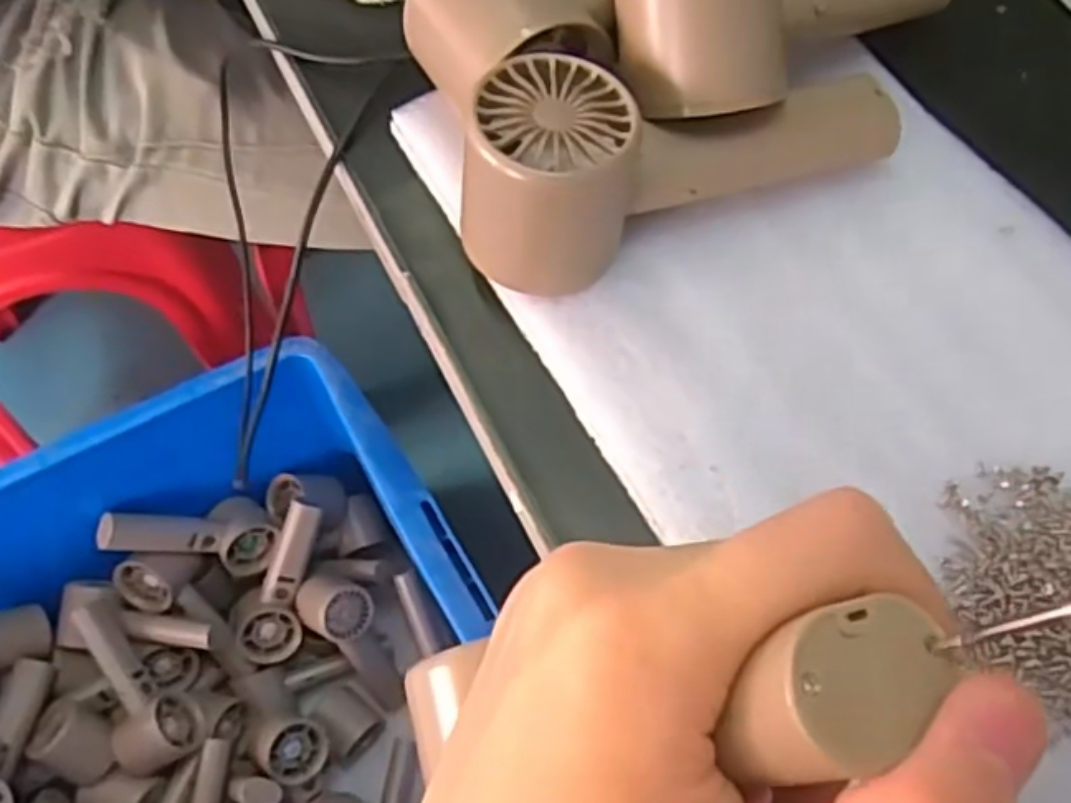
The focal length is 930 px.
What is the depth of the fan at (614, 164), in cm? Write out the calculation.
Edges: (462, 125), (900, 139)
Real size ≈ 15.0 cm
Size in the image = √((900 − 462)² + (139 − 125)²) = 438 px
Depth = focal length × real size ÷ size in the image = 930 × 15.0 ÷ 438 = 31.8 cm
